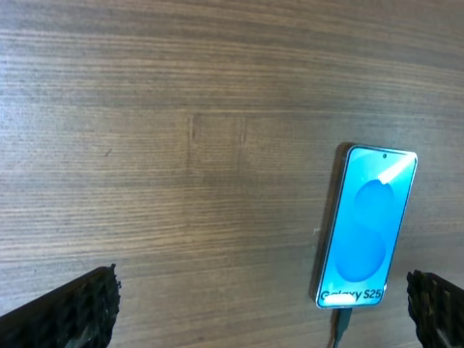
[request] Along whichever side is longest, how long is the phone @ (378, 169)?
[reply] Probably 14.6 cm.
